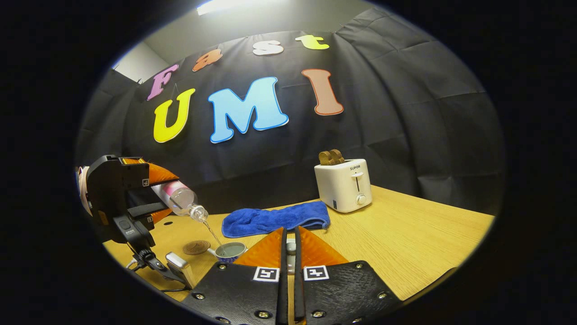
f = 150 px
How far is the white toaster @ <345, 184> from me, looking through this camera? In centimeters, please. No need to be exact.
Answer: 37 centimeters.
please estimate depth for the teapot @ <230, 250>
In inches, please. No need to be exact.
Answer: 8 inches.
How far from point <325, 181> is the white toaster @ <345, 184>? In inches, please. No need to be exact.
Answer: 4 inches.
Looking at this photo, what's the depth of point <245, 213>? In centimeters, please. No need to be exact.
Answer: 45 centimeters.
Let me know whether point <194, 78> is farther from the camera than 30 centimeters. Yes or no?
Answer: Yes.
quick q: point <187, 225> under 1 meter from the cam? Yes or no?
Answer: Yes.
